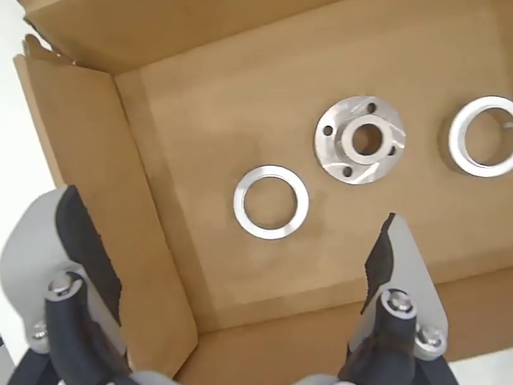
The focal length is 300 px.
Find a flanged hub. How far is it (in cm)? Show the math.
Position in the image: (338, 162)
Edge pixels: (330, 175), (388, 104)
Size in the image = √((388 − 330)² + (175 − 104)²) = 92 px
True size ≈ 5.6 cm
Distance = focal length × true size ÷ size in the image = 300 × 5.6 ÷ 92 = 18.3 cm
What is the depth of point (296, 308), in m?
0.223
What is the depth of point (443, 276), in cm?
20.8
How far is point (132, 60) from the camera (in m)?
0.200
